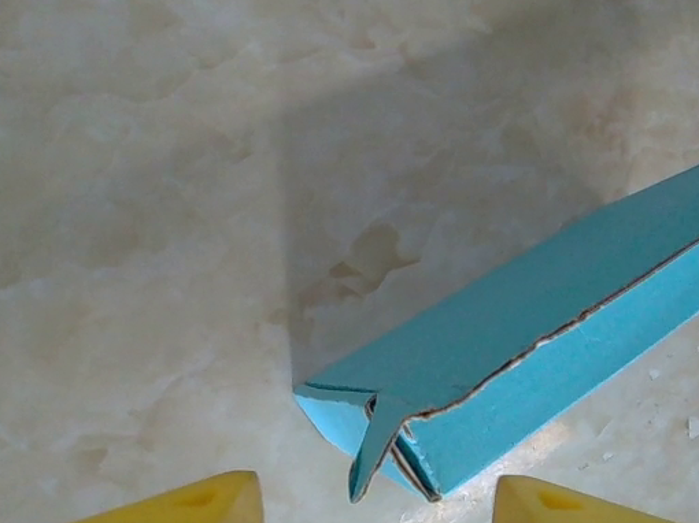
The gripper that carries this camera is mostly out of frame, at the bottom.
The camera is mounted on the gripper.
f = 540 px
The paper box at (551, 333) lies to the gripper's right.
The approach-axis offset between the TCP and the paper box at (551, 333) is 1.2 inches.
